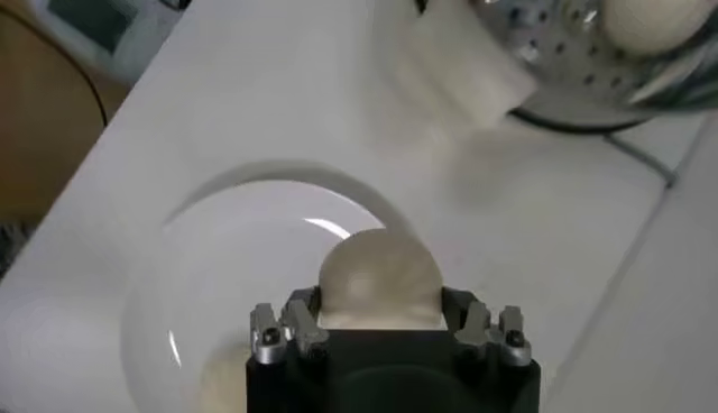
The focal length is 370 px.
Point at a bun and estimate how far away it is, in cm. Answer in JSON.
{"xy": [379, 278], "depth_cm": 21.8}
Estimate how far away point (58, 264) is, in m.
0.377
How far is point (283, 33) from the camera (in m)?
0.400
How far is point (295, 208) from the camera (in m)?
0.396
